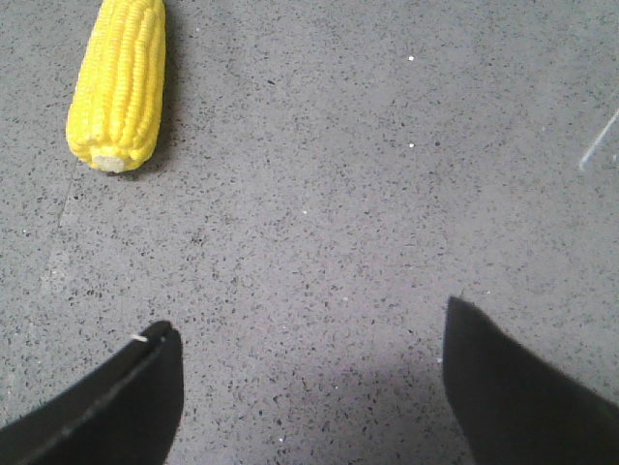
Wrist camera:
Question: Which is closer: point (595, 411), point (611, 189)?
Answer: point (595, 411)

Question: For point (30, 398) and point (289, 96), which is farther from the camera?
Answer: point (289, 96)

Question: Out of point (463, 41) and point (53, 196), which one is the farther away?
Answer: point (463, 41)

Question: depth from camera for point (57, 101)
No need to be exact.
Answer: 337 mm

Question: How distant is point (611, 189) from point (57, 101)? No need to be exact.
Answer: 373 mm

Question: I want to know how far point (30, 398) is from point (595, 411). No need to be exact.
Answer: 254 mm

